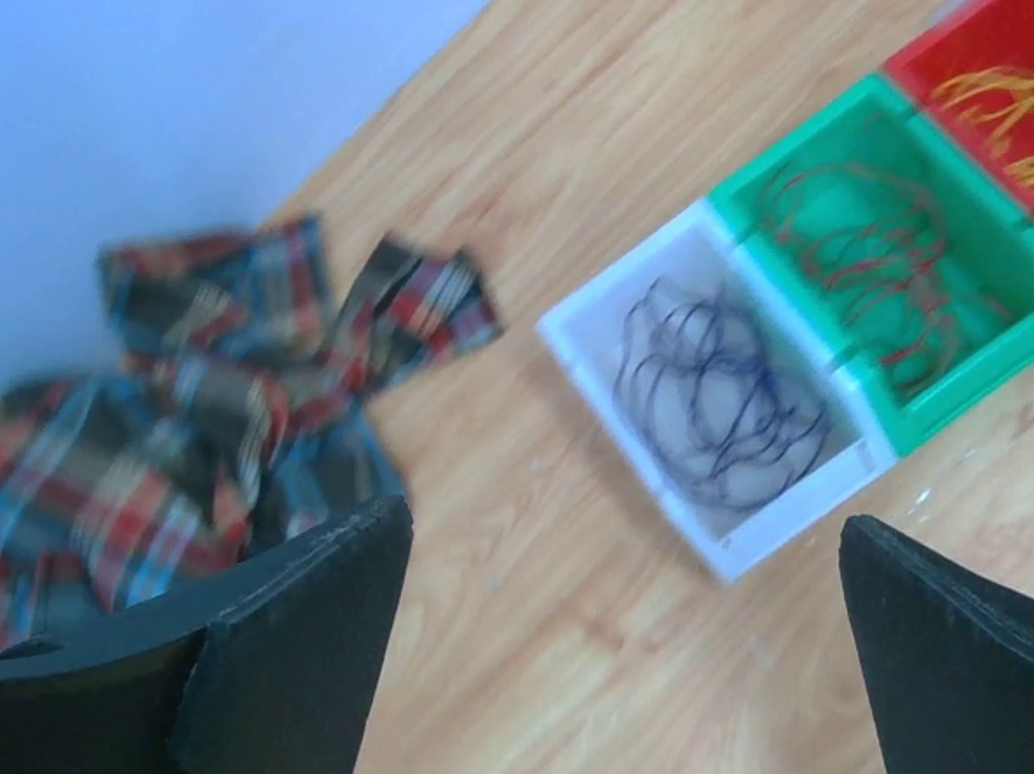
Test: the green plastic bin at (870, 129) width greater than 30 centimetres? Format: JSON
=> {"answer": false}
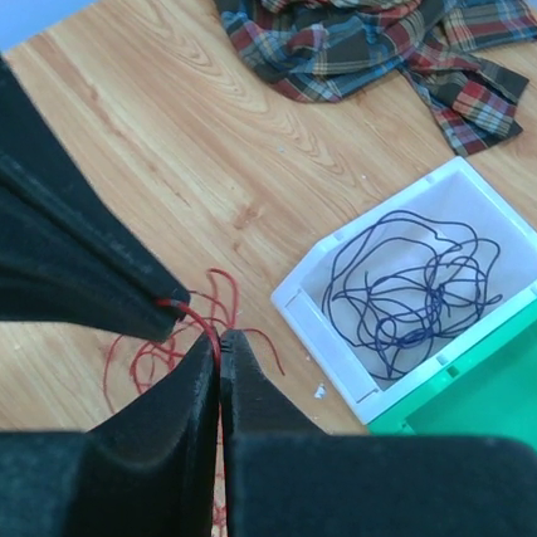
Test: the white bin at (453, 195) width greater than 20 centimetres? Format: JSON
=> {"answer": false}
